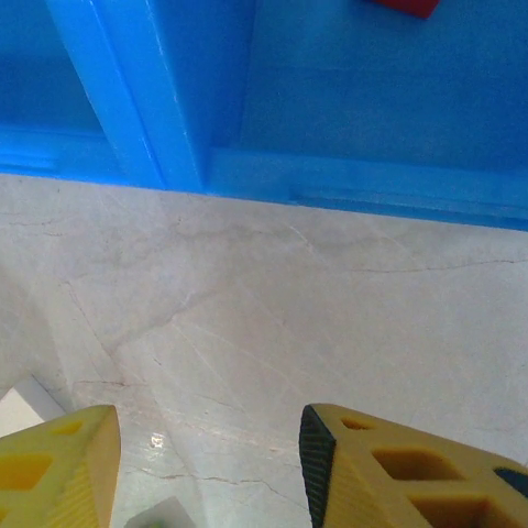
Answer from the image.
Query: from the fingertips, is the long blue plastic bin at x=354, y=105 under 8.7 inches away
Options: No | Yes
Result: Yes
